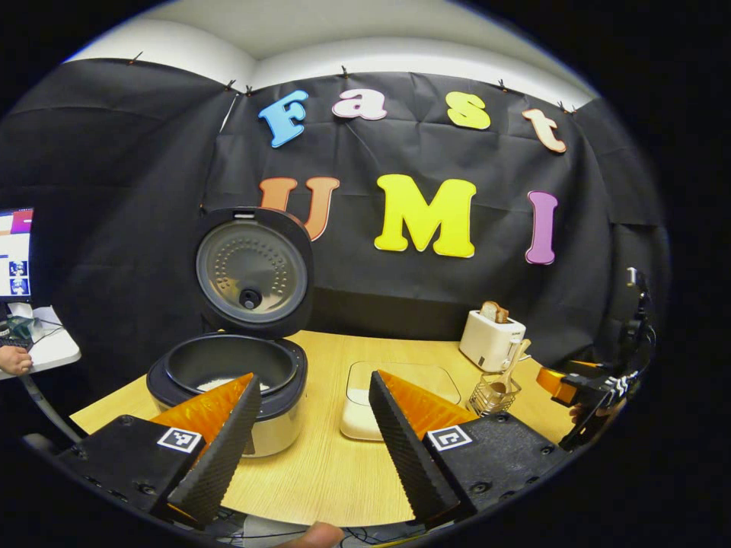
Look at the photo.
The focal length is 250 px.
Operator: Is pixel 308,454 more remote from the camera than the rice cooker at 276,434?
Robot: yes
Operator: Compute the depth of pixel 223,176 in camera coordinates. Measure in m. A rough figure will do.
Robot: 0.80 m
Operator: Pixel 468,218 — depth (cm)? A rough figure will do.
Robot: 72 cm
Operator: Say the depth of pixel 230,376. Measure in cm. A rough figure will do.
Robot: 32 cm
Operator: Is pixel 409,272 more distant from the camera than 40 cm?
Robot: yes
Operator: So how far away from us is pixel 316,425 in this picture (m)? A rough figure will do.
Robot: 0.32 m
